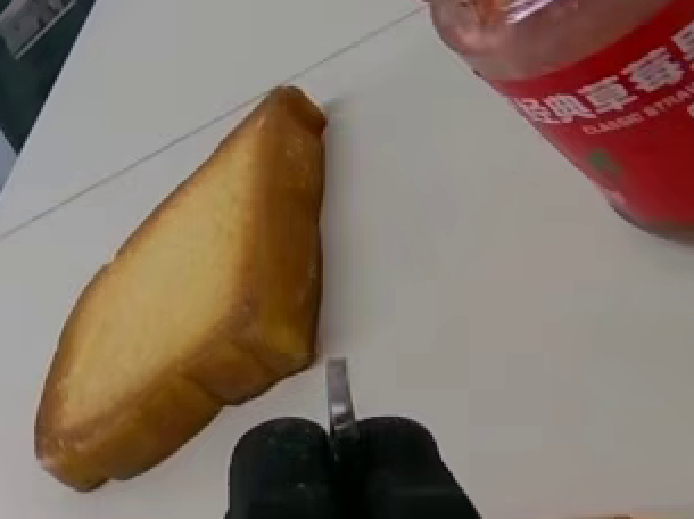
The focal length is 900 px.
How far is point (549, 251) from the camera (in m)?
0.192
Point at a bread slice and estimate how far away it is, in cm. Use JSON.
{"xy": [196, 319], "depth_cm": 26.2}
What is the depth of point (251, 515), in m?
0.076
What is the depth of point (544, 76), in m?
0.134
